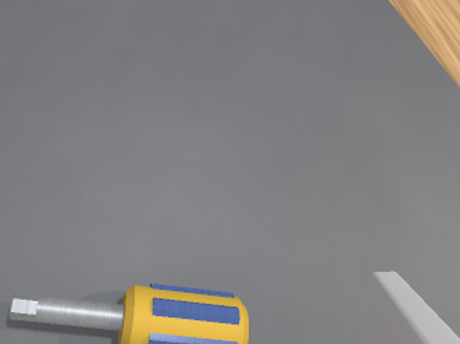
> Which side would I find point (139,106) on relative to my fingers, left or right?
Left
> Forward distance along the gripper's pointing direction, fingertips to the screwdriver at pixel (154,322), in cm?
Roughly 7 centimeters
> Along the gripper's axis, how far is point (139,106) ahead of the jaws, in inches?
Roughly 6 inches
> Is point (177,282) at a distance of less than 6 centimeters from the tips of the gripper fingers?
No
